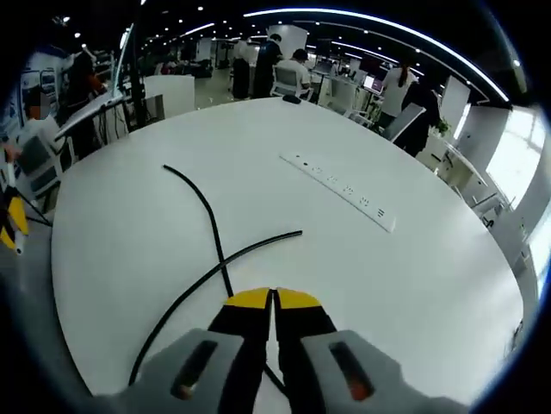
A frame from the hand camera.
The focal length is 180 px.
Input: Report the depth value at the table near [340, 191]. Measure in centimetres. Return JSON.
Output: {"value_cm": 35.3}
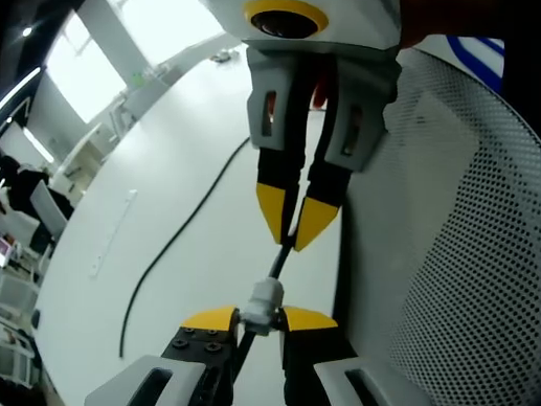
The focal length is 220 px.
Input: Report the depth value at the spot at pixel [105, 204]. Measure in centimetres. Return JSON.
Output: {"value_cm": 62.9}
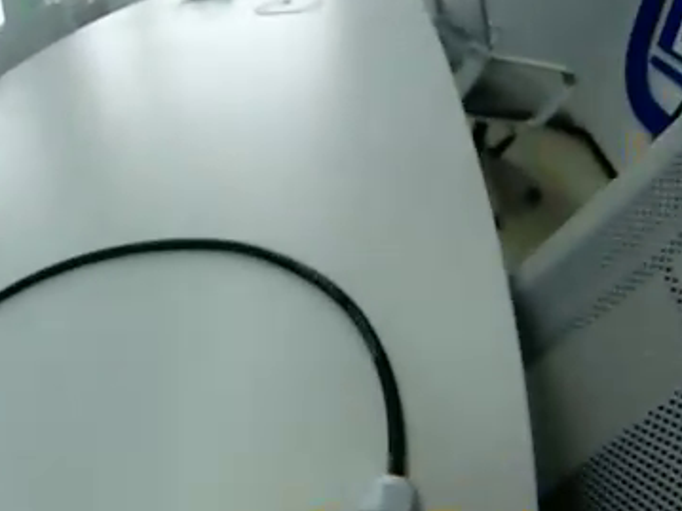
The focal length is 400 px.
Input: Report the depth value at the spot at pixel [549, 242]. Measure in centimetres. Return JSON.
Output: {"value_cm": 19.2}
